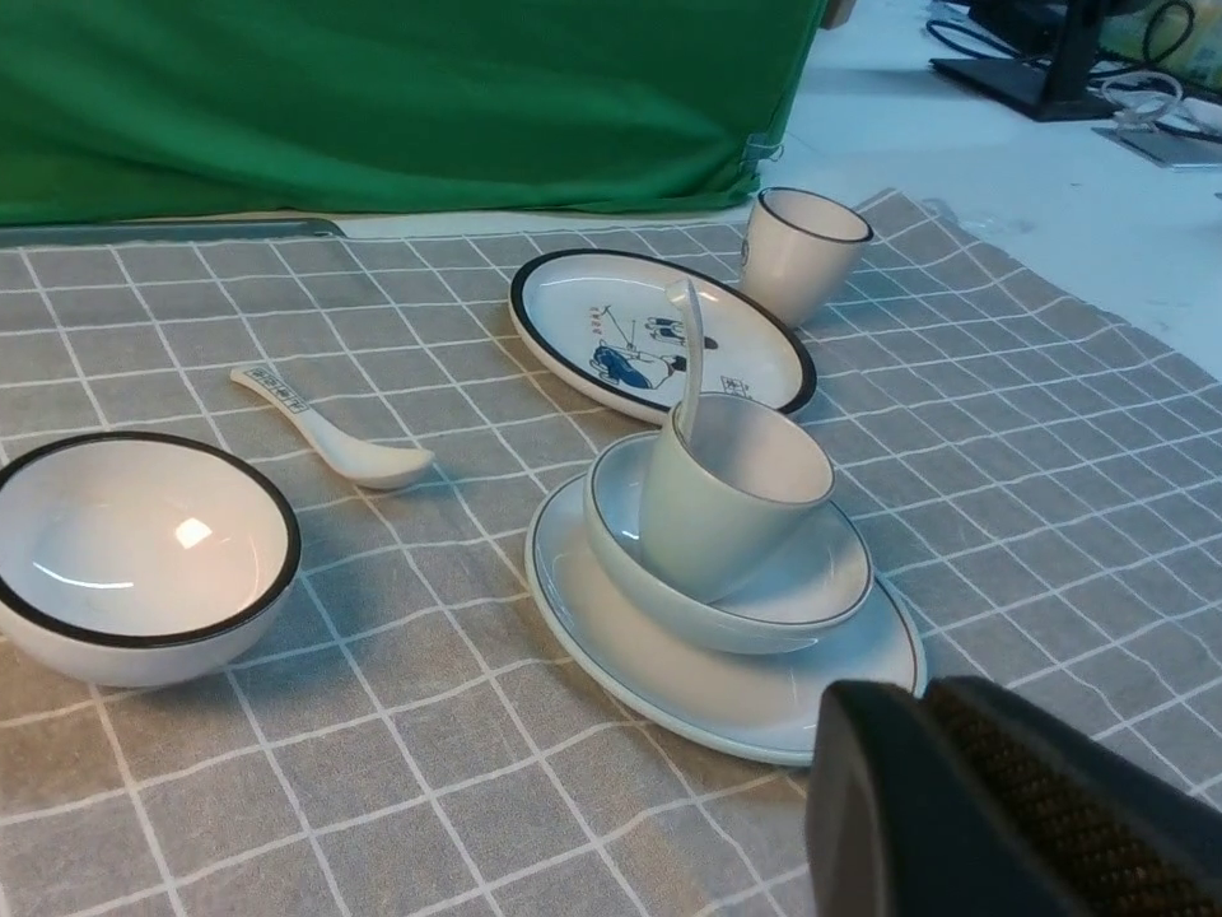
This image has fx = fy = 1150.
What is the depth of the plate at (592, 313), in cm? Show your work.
Actual span ≈ 19.0 cm
Edge pixels: (511, 283), (807, 401)
Span in pixels = √((807 - 511)² + (401 - 283)²) = 319 px
Distance = focal length · actual span / span in pixels = 1150 · 19.0 / 319 = 68.5 cm
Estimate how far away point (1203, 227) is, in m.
1.212
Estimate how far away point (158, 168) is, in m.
0.670
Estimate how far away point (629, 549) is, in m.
0.513
